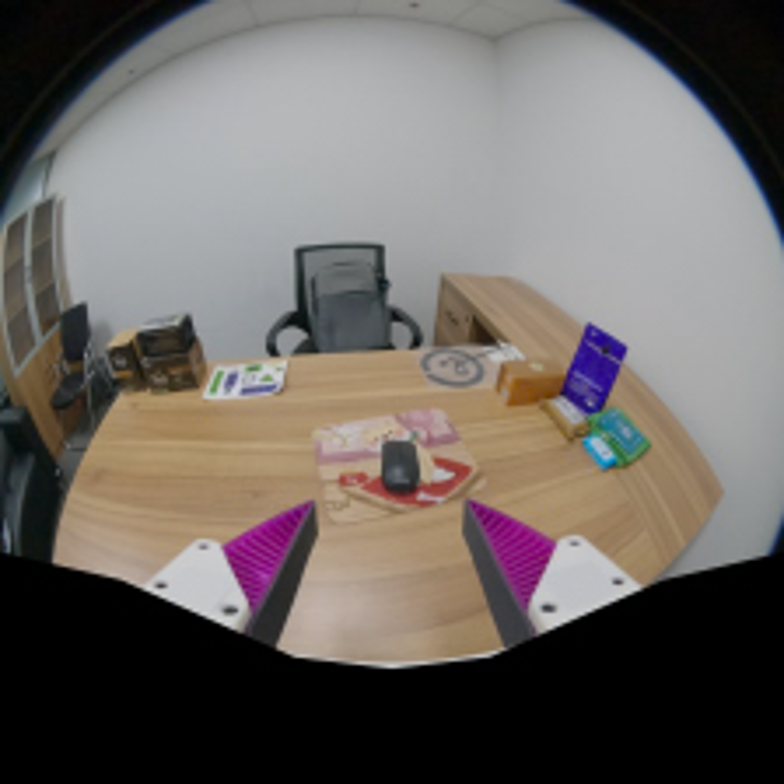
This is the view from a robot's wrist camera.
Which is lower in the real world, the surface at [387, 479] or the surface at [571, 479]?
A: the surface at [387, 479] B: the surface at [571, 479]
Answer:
B: the surface at [571, 479]
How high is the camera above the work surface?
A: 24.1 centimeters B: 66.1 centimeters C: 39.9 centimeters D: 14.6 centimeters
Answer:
C: 39.9 centimeters
